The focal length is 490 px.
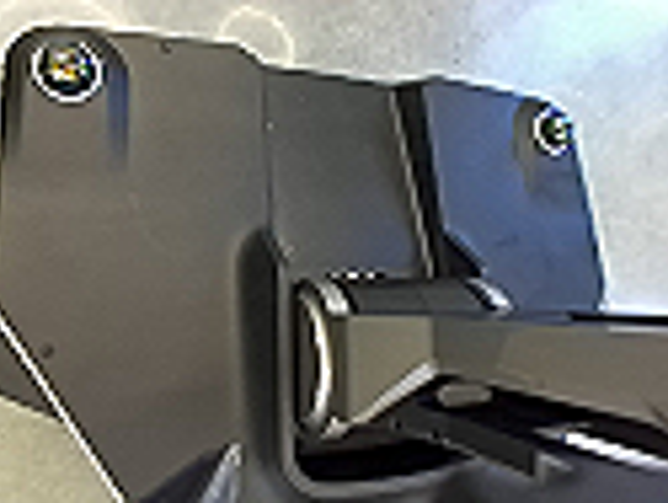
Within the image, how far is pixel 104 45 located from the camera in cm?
41.5

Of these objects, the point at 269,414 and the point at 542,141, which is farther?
the point at 542,141

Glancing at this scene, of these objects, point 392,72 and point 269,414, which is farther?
point 392,72

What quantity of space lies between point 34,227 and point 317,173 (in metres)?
0.274

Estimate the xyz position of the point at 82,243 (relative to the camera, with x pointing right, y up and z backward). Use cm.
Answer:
(-20.5, 0.7, -38.3)

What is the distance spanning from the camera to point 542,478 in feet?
0.772

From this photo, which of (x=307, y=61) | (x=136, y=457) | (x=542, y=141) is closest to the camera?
(x=136, y=457)

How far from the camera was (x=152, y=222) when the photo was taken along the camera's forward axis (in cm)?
40.5

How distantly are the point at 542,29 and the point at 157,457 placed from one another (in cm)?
111.8

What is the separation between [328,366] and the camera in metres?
0.352

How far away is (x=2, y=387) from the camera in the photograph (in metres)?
0.361

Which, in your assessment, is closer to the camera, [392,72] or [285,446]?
[285,446]

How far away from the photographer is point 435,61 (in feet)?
3.102

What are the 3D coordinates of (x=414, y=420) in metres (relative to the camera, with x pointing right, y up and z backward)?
(0.051, -0.108, -0.313)

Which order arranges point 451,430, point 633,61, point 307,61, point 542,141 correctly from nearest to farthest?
point 451,430
point 542,141
point 307,61
point 633,61

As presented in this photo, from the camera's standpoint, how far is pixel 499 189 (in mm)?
582

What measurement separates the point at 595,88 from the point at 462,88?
0.672m

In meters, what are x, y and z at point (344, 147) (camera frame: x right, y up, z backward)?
(0.011, 0.118, -0.550)

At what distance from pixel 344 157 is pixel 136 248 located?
253 millimetres

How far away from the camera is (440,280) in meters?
0.426

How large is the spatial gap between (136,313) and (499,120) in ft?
1.546

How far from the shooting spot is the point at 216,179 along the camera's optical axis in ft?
1.420

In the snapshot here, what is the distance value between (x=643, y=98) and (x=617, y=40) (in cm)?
15.1
